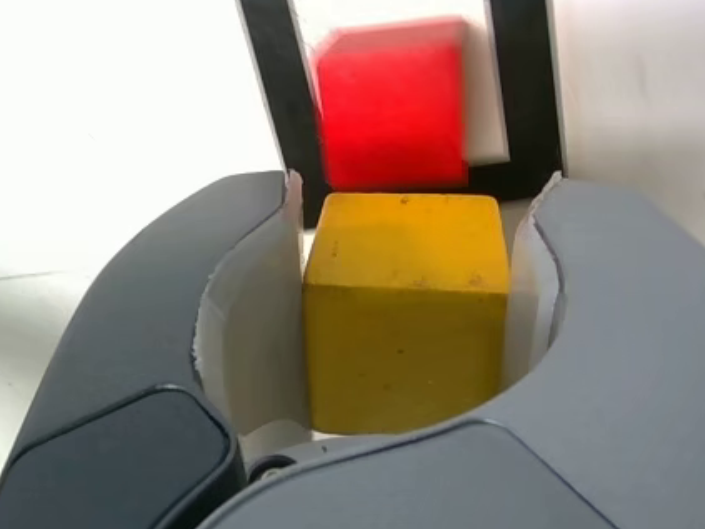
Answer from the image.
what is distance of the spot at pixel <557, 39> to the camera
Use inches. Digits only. 8.1
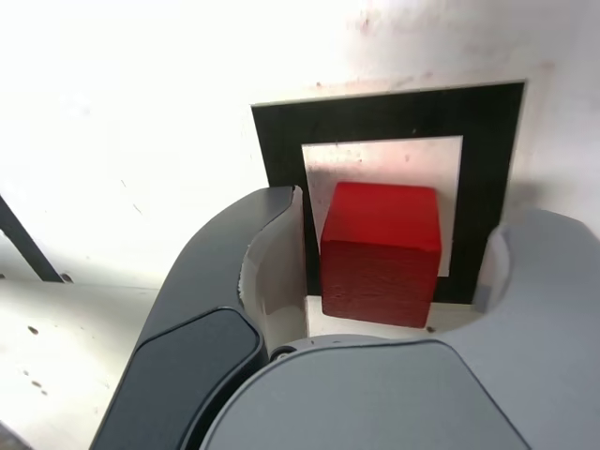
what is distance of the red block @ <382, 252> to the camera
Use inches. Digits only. 4.9
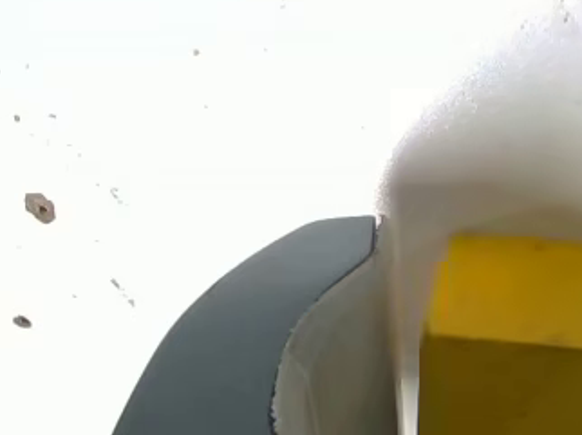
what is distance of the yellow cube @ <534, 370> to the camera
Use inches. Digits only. 4.1
